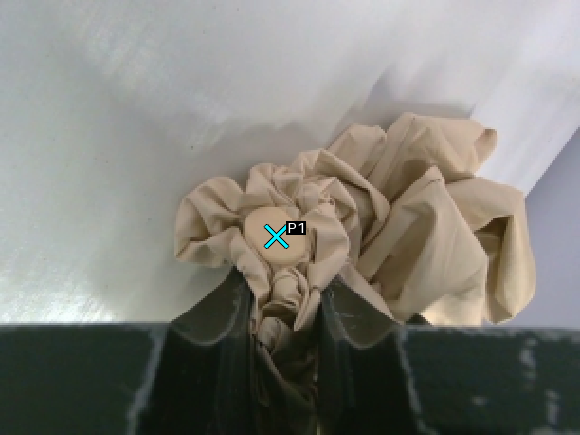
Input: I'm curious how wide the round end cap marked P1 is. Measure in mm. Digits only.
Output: 23
